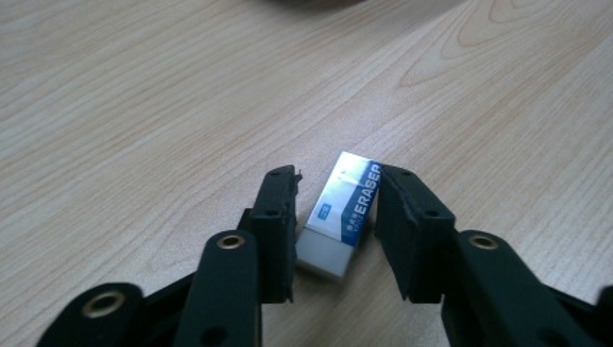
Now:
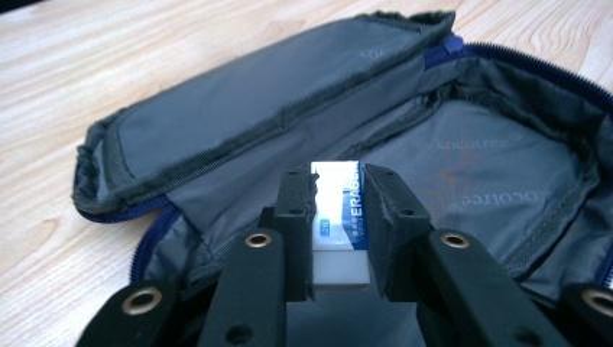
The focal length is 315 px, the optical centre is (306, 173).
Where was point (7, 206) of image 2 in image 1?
out of view
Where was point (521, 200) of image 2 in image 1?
out of view
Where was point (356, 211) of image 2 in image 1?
moved
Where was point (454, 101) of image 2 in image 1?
out of view
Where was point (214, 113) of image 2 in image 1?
out of view
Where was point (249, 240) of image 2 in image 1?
on the gripper
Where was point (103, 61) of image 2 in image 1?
out of view
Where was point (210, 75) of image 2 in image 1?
out of view
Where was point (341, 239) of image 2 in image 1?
moved
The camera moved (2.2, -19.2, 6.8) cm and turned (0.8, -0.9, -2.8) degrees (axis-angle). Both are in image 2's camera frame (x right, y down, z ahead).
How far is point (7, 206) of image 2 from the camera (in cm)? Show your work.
Match in image 1: out of view, so can't triangulate
Estimated depth ≈ 17.2 cm
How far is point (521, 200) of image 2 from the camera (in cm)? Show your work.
Match in image 1: out of view, so can't triangulate
Estimated depth ≈ 14.7 cm
